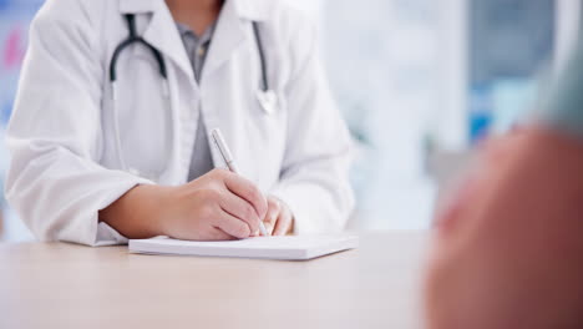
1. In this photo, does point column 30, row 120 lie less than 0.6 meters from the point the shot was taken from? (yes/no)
no
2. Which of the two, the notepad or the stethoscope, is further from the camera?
the stethoscope
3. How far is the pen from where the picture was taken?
1.17 meters
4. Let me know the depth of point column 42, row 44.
1.31 meters
